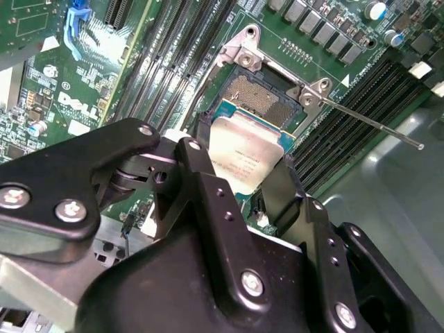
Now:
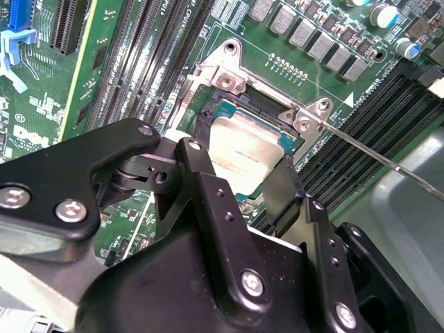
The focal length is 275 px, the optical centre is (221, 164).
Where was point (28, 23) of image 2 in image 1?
[86, 3]
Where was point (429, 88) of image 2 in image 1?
[410, 70]
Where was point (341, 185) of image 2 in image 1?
[336, 156]
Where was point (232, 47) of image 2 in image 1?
[252, 31]
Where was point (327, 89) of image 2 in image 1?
[327, 70]
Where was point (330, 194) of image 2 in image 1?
[326, 164]
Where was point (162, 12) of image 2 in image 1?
[198, 0]
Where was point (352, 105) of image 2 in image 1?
[347, 85]
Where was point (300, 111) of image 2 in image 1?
[305, 88]
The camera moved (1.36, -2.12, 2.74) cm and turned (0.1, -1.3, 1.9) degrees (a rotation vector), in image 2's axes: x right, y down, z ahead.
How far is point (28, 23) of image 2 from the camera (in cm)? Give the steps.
Same point in image 1: (86, 3)
Lens distortion: small
With the camera's turn undone = (86, 3) rotated by (-0.1, 1.3, -1.9) degrees = (89, 10)
Parallax in x = 89 - 28 = 61 px
Pixels from centre = 89 - 221 = -132 px
Depth = (focal length * move right - pixels from centre * move ahead) / parallax = (275 * 1.36 - (-132) * 2.74) / 61 = (374 - (-361.68)) / 61 = 735.68 / 61 = 12.1 cm
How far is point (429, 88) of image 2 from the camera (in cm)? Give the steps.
Same point in image 1: (410, 70)
Lens distortion: small
With the camera's turn undone = (410, 70) rotated by (-0.1, 1.3, -1.9) degrees = (416, 63)
Parallax in y = 63 - 88 = -25 px
Pixels from centre = 63 - 164 = -101 px
Depth = (focal length * move down - pixels from centre * move ahead) / parallax = (275 * (-2.12) - (-101) * 2.74) / (-25) = (-583 - (-276.74)) / (-25) = -306.26 / (-25) = 12.3 cm
